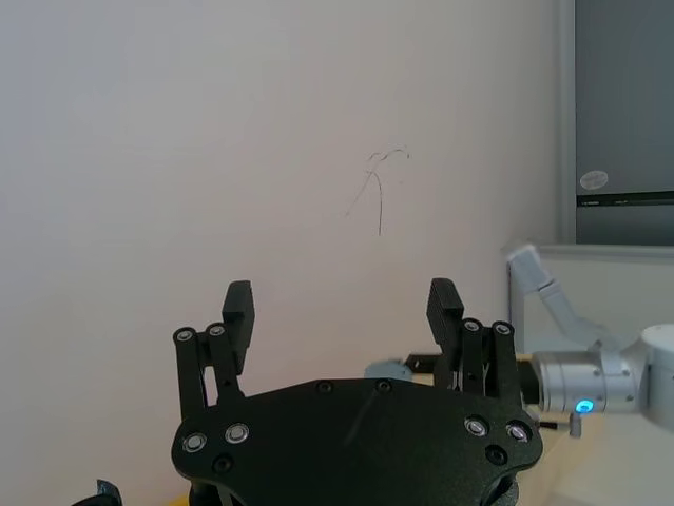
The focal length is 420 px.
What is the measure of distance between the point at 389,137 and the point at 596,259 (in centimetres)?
49.4

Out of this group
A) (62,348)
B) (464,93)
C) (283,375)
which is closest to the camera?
(62,348)

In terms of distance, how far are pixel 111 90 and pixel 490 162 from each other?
73.6 centimetres

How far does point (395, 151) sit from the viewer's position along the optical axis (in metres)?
0.725

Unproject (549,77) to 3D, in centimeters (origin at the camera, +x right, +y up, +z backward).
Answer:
(53.1, 44.0, -103.6)

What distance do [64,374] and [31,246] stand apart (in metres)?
0.140

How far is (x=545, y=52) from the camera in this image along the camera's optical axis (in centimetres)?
102.3

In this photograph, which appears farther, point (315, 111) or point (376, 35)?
point (376, 35)

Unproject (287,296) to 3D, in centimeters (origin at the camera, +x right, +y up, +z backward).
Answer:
(-7.2, -6.4, -60.6)

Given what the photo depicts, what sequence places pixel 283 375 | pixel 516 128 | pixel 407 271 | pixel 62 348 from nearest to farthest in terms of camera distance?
pixel 62 348, pixel 283 375, pixel 407 271, pixel 516 128

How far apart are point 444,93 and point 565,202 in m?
0.531

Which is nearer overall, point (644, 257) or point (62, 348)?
point (62, 348)

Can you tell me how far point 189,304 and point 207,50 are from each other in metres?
0.315

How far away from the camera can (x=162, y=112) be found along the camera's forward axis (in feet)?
1.592

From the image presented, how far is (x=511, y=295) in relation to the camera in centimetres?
96.7

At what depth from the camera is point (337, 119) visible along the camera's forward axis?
64.4 centimetres

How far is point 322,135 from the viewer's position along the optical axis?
2.061 feet

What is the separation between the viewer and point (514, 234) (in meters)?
0.978

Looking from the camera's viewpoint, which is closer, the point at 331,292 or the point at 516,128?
the point at 331,292

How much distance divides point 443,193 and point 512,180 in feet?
0.828

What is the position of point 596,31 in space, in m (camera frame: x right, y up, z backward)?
(0.627, 0.537, -1.000)

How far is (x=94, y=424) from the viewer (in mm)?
459

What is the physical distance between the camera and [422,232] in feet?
2.556
